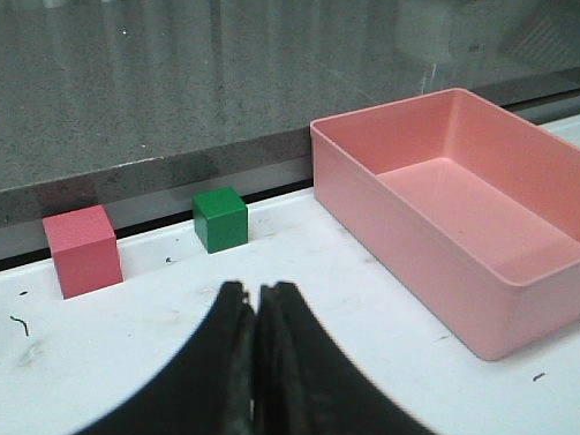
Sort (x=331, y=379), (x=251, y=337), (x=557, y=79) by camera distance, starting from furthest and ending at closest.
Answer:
(x=557, y=79)
(x=251, y=337)
(x=331, y=379)

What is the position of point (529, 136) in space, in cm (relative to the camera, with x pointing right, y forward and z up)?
(28.5, 68.7, 9.6)

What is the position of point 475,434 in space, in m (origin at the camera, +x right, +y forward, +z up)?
(0.143, 0.457, -0.168)

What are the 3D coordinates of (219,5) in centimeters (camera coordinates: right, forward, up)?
(-13.9, 110.1, 42.0)

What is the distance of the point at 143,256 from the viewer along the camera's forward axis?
2.008 feet

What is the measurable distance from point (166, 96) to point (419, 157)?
35.1cm

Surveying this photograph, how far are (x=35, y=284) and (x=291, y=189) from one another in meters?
0.321

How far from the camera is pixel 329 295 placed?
569 millimetres

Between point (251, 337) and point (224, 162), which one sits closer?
point (251, 337)

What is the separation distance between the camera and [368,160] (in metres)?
0.736

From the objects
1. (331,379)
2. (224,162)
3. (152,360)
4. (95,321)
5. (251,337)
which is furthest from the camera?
(224,162)

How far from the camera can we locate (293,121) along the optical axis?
68.1 cm

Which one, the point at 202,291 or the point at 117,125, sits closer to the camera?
the point at 202,291

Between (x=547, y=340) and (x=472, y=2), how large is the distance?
827mm

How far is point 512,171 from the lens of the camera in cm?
71.8

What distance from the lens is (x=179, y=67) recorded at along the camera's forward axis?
0.822 meters

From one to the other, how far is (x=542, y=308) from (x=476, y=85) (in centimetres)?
40.4

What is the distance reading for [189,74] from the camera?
79.8 centimetres

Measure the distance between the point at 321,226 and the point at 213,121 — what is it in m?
0.180

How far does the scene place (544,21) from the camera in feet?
3.444

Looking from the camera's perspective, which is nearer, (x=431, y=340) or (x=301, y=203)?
(x=431, y=340)

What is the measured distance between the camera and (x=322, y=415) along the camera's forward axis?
0.070 m
